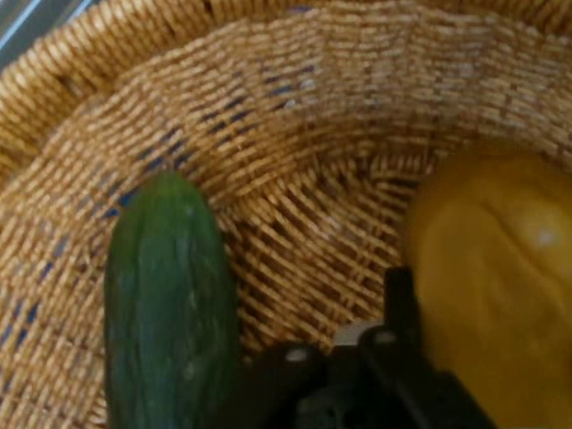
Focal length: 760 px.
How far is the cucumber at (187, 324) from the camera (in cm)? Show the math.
Physical span ≈ 3.6 cm
Edges: (104, 326), (236, 323)
Span in the image = sqrt((236 - 104)^2 + (326 - 323)^2) = 132 px
Distance from the camera = focal length * physical span / span in the image = 760 * 3.6 / 132 = 20.7 cm
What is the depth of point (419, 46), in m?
0.215
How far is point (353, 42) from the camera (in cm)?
21.6
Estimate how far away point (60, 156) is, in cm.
21.3
